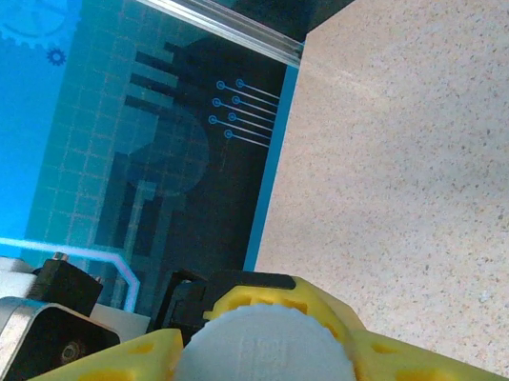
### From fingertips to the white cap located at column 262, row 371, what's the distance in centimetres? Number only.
2.0

